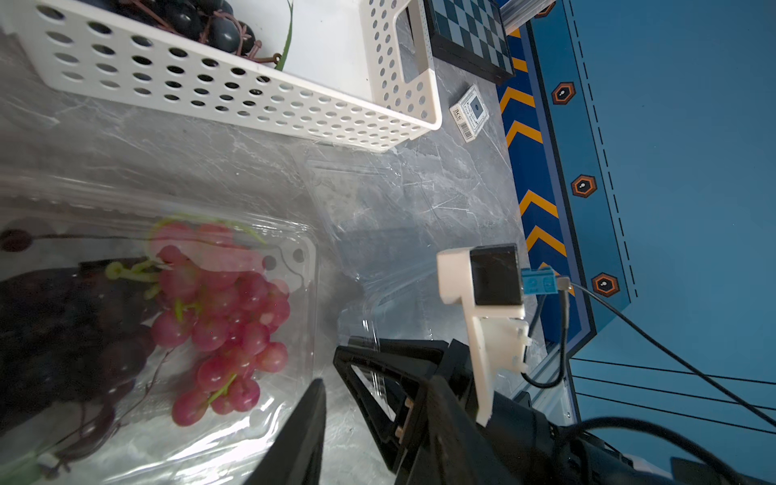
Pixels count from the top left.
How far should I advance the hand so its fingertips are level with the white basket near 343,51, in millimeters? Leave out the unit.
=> 317
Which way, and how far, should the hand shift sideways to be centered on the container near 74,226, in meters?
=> 0.177 to the left
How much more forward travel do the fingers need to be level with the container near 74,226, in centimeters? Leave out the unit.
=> 8.1
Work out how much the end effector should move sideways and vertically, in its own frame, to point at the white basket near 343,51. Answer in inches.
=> 1.6 to the left, then 5.0 up
